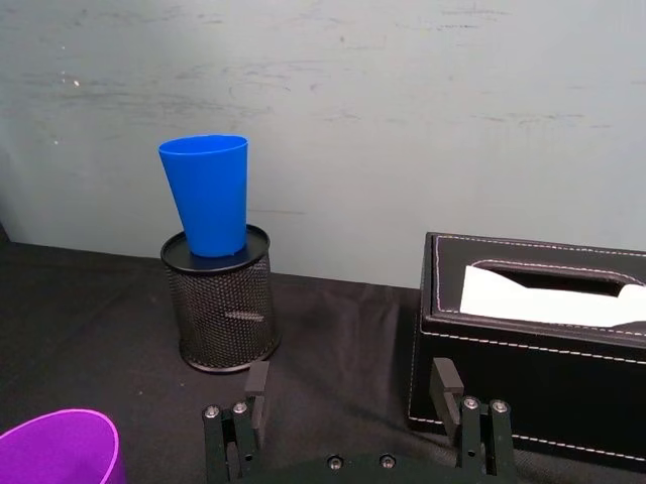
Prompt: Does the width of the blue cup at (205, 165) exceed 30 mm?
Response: yes

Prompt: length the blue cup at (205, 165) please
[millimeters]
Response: 94 mm

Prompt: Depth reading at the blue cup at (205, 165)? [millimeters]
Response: 261 mm

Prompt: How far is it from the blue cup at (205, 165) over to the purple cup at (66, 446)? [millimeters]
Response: 172 mm

